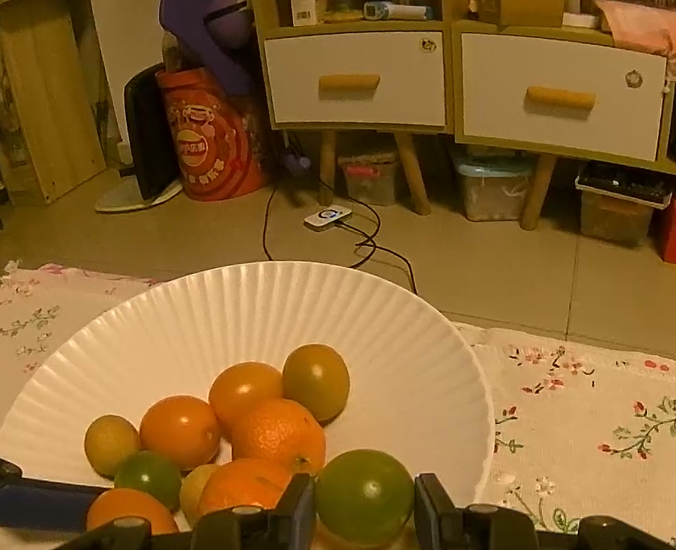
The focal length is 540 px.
[request] Work out how far pixel <338, 197> is from the camera's viewpoint. (Unit: cm) Just the number.
[reply] 122.9
[request] Depth to pixel <45, 308>, please. (Unit: cm) Just the number.
[reply] 36.4
[request] camera to pixel <128, 368> distance pls
(Unit: cm) Just the number.
[reply] 25.5
[request] Distance of pixel <473, 478> from camera < 20 cm?
[reply] Yes.
[request] What's the distance between pixel <45, 308> and pixel <543, 209> in cm? Just the number.
[reply] 97.7
[request] depth from camera for pixel <458, 128>
(Unit: cm) Just the number.
[reply] 96.9
[request] 210 cm: is pixel <543, 209> farther than that from the camera?
[reply] No.
